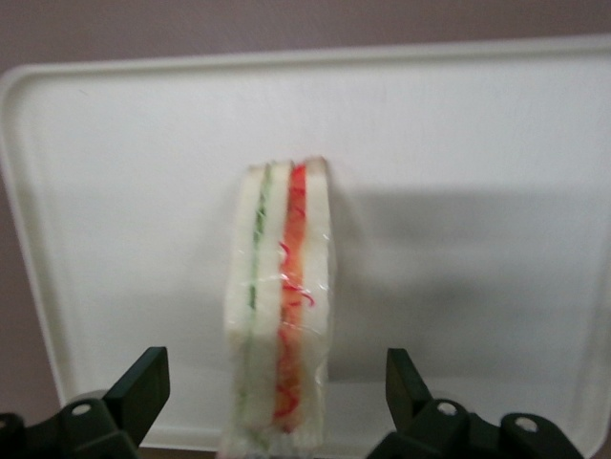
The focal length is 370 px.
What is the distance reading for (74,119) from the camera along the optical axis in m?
0.23

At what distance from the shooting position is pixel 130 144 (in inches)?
9.01

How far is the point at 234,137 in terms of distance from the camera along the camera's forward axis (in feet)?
0.73

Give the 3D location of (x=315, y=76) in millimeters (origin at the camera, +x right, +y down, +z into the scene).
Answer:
(4, -89, 208)

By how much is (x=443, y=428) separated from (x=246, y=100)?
7.44 inches

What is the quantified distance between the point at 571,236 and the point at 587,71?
9.1 cm

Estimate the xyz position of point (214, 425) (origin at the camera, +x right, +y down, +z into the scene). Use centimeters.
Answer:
(-7.1, 14.5, 28.0)

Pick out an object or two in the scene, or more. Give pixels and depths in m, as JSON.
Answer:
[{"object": "tray", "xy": [459, 143], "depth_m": 0.210}, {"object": "sandwich", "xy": [283, 306], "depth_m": 0.168}]

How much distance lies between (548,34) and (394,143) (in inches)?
3.69

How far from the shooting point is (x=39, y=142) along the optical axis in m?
0.23

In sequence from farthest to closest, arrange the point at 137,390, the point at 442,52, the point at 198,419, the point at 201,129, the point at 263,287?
1. the point at 198,419
2. the point at 201,129
3. the point at 442,52
4. the point at 263,287
5. the point at 137,390

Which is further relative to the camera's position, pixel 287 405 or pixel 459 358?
pixel 459 358

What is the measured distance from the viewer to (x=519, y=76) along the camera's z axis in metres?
0.20

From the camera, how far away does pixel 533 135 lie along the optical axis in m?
0.20

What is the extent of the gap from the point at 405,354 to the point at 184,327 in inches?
6.85

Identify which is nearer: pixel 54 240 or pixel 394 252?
pixel 394 252

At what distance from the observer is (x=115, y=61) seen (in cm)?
21.8

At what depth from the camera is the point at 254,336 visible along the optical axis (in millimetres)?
168
